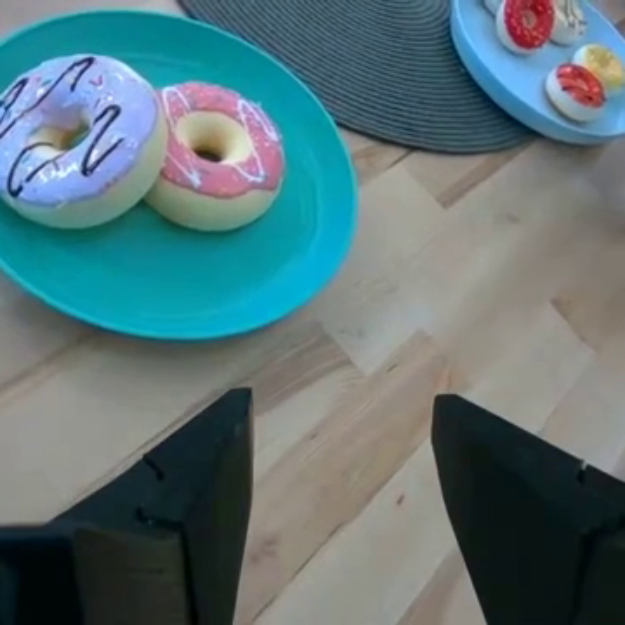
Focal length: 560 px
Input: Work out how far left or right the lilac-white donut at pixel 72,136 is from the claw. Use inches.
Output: Looks like 4.5 in left.
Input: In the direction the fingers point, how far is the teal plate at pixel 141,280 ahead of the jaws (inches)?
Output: It's 6.4 in.
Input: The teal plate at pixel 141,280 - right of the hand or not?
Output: no
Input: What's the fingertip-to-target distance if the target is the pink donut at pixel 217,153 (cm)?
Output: Looks like 22.4 cm.
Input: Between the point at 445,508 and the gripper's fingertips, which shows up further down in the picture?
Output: In the picture, the point at 445,508 appears further down.
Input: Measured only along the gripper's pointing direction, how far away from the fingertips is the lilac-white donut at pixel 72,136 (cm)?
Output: About 17.0 cm.
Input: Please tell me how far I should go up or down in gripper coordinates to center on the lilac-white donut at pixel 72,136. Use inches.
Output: Shift 1.8 in up.
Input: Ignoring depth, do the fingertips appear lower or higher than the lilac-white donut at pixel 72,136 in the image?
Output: In the image, the fingertips appear lower than the lilac-white donut at pixel 72,136.
